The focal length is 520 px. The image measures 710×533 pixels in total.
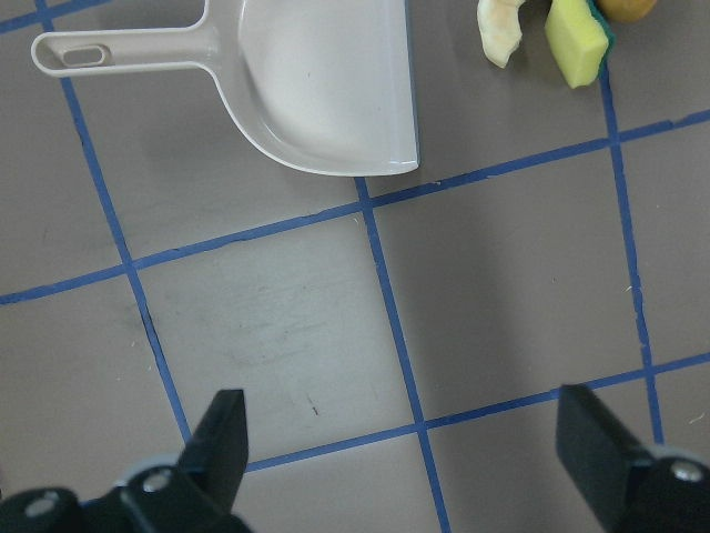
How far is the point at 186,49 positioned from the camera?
0.40 m

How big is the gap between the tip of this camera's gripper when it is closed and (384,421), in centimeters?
39.4

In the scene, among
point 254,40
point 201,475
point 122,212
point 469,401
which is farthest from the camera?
point 469,401

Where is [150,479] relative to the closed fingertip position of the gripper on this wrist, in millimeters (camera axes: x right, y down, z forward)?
(-51, 0, -64)

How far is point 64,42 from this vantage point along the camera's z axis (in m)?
0.38

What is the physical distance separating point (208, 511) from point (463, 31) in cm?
47.1

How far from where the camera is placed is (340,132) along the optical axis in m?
0.48

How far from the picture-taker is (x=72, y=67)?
0.39 meters

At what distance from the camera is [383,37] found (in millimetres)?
461

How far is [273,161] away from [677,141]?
37.7cm

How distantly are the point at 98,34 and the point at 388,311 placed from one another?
0.33 metres

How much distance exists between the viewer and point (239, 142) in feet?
1.58

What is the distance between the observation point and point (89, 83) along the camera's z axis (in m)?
0.47

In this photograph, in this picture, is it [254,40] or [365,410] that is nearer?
[254,40]

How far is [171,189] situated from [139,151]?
0.04 meters

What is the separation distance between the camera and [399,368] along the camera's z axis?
52.3 cm

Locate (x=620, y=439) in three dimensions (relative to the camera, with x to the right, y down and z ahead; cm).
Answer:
(5.5, 3.7, 11.1)

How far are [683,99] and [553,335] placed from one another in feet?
0.82

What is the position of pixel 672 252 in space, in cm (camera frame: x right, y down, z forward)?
(29.9, -1.2, 50.2)

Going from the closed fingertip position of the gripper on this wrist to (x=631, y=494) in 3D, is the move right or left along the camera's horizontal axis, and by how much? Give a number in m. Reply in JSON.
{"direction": "right", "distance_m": 0.031}

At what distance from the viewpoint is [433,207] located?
0.49 m

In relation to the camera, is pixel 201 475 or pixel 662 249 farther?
pixel 662 249

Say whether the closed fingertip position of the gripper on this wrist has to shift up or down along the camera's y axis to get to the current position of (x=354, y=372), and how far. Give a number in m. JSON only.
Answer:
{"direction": "down", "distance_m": 0.070}

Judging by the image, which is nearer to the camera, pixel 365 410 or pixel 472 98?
pixel 472 98

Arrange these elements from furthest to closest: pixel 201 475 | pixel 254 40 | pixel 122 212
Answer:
pixel 122 212
pixel 254 40
pixel 201 475

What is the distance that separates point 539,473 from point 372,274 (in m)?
0.28

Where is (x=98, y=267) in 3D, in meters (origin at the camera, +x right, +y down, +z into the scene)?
(-0.258, 0.002, 0.503)
